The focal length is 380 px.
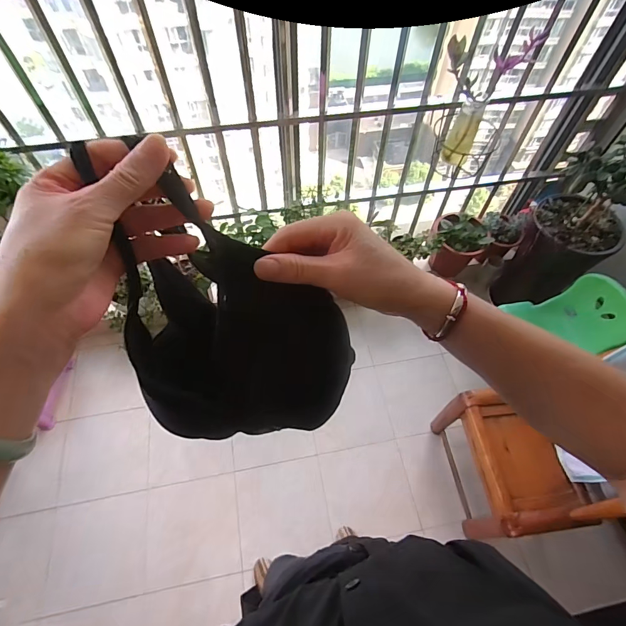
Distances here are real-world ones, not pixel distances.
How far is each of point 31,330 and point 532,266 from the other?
152.3 centimetres

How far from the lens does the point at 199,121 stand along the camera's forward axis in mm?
1048

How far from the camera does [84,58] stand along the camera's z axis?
83.7 cm

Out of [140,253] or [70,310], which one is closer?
[70,310]

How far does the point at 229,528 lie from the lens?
124.7cm

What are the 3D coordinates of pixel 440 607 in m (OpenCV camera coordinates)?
(0.086, 0.199, 0.253)

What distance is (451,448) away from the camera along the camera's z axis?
132.2 cm

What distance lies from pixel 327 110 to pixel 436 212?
2.113ft

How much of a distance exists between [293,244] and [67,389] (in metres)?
1.552

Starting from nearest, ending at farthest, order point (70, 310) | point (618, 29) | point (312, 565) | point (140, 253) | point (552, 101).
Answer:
point (70, 310)
point (140, 253)
point (312, 565)
point (618, 29)
point (552, 101)

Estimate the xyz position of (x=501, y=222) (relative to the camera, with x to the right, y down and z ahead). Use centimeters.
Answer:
(78.8, -37.6, 157.1)

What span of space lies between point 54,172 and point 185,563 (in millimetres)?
1354

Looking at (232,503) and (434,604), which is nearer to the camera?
(434,604)

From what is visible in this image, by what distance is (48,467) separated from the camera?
4.411 ft

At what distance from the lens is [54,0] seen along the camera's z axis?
2.519 feet

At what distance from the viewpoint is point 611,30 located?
1.056m

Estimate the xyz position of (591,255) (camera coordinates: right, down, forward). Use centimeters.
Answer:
(92.3, -19.1, 124.7)

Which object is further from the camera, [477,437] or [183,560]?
[183,560]

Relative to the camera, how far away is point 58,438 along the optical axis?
1.384m

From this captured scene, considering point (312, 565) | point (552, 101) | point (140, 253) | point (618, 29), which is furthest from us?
point (552, 101)

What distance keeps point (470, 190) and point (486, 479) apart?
1041 millimetres

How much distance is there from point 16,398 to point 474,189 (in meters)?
1.580

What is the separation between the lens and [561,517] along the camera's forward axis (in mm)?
961
